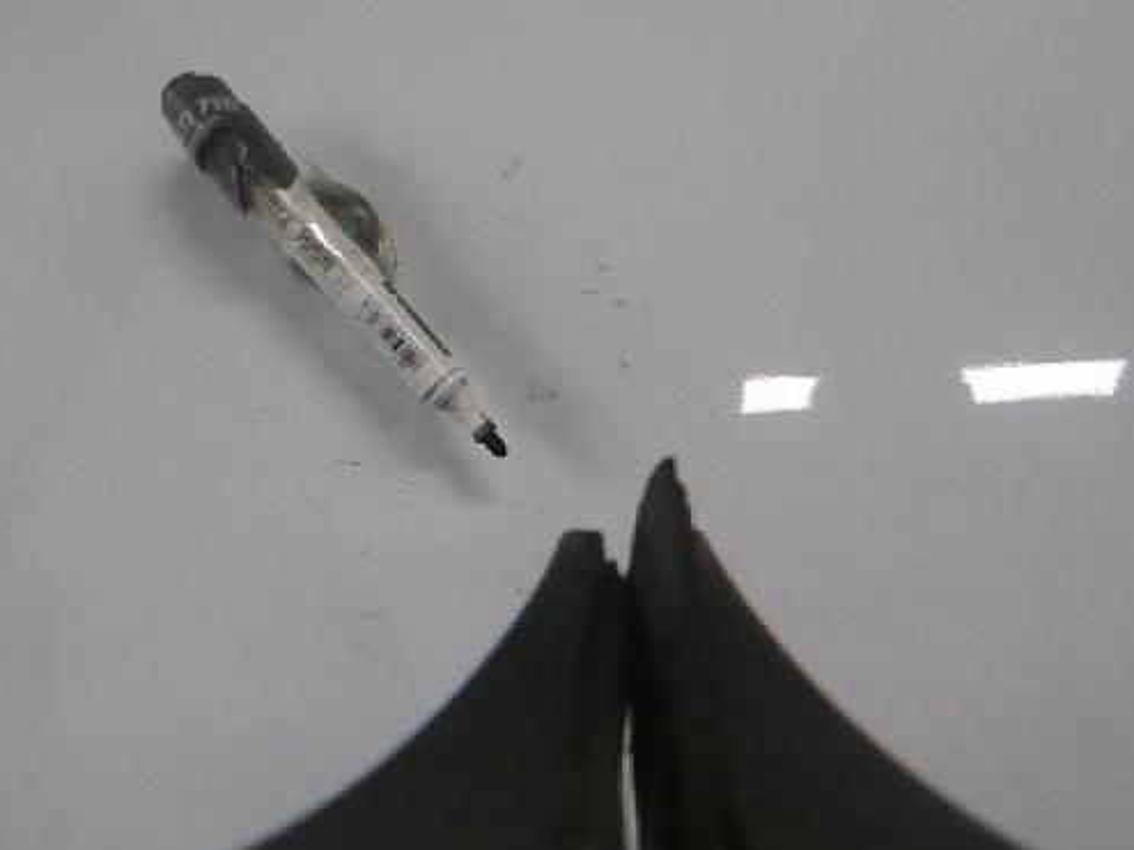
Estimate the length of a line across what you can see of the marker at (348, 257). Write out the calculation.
Actual size ~ 2.7 cm
Opposite edges: (318, 288), (382, 225)
Apparent size = sqrt((382 - 318)**2 + (288 - 225)**2) = 90 px
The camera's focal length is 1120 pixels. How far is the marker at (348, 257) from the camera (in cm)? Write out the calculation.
Depth = focal length * actual size / apparent size = 1120 * 2.7 / 90 = 33.6 cm
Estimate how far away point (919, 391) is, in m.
0.329
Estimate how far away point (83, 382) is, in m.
0.336
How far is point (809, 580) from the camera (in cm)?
32.5
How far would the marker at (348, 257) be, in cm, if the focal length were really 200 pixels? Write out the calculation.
Depth = focal length * actual size / apparent size = 200 * 2.7 / 90 = 6.0 cm
